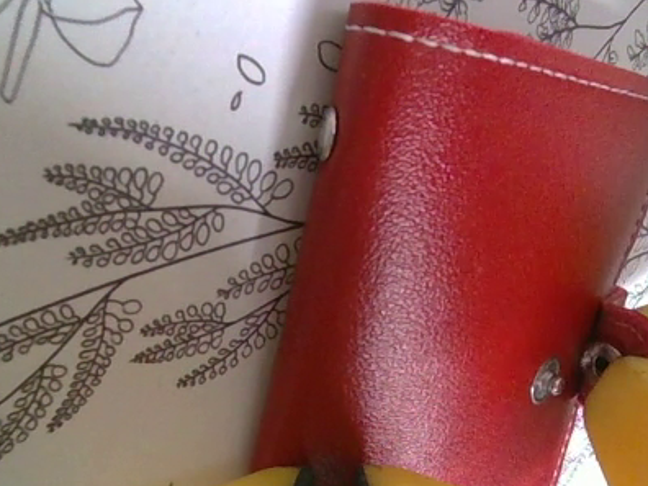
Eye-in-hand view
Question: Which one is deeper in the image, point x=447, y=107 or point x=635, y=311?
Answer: point x=635, y=311

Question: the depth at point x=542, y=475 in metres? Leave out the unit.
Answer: 0.126

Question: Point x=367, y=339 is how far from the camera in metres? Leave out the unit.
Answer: 0.085

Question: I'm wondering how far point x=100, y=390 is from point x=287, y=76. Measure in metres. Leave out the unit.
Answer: 0.044

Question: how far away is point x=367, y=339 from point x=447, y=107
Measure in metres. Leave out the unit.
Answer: 0.032

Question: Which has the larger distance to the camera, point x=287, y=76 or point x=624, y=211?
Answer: point x=624, y=211

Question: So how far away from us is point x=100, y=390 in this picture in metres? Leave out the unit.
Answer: 0.074

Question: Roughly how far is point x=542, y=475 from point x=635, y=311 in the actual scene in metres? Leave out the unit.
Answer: 0.038

